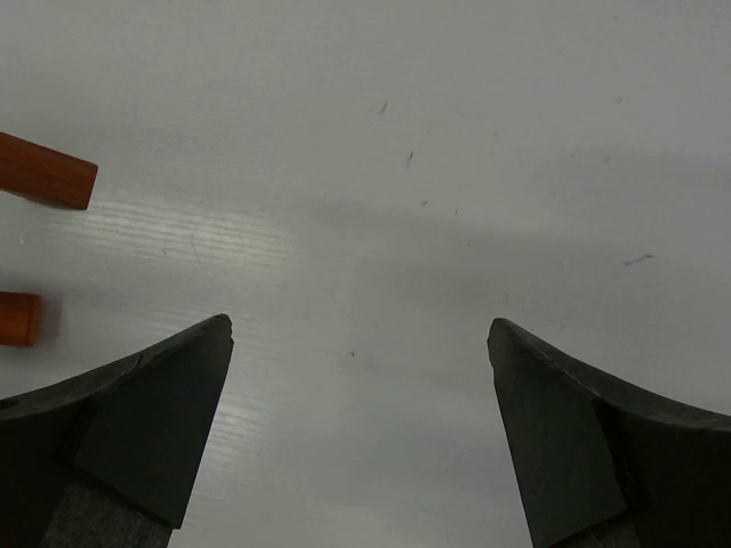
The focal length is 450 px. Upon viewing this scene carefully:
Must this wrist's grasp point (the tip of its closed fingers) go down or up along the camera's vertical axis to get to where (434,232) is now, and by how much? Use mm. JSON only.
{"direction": "up", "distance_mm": 42}

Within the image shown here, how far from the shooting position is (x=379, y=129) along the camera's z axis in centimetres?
27.6

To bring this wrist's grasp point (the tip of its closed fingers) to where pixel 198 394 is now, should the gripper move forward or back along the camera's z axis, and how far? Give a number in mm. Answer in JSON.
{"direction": "back", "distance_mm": 27}

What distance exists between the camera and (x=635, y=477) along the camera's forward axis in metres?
0.06

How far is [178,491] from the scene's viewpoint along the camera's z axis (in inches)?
4.39

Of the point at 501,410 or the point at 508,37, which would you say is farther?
the point at 508,37

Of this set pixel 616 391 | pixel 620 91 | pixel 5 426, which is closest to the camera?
pixel 5 426

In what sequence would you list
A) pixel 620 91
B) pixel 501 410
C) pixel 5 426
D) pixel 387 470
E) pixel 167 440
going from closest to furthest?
pixel 5 426
pixel 167 440
pixel 501 410
pixel 387 470
pixel 620 91

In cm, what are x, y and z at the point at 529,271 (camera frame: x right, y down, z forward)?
(9.2, 0.0, 26.7)

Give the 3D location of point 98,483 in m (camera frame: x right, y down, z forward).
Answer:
(-0.050, 0.038, 0.080)

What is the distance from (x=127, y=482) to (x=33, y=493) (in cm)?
2.5

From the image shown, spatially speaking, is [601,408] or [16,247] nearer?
[601,408]

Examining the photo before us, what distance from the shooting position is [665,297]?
264 millimetres

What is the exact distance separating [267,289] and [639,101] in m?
0.26

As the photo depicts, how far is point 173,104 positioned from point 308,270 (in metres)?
0.14

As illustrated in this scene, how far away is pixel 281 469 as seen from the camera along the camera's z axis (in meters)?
0.26

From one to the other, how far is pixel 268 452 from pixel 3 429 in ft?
0.71

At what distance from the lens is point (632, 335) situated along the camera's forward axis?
0.26 m

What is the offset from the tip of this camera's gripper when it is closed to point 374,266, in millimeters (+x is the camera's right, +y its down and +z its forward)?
(5, -21, 119)

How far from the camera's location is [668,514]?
0.06m

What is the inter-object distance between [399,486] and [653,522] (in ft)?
0.69

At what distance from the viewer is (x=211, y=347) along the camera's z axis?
0.437ft

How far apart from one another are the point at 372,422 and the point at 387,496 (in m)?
0.04

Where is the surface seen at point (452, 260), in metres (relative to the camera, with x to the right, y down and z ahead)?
(0.046, -0.006, 0.268)

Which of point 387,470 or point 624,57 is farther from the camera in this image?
point 624,57

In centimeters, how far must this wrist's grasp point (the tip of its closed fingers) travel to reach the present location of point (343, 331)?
11.7

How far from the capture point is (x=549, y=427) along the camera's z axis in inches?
3.79
